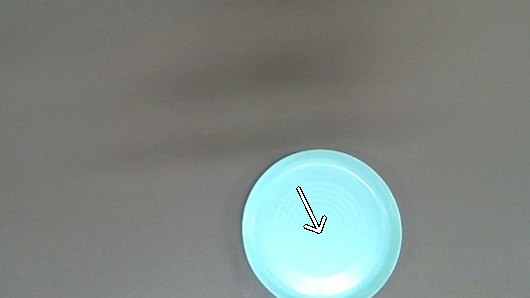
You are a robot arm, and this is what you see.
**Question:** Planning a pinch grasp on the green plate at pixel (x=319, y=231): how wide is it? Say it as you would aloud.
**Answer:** Nineteen centimetres.

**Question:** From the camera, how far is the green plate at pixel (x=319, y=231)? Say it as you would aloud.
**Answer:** Fifty-one centimetres.

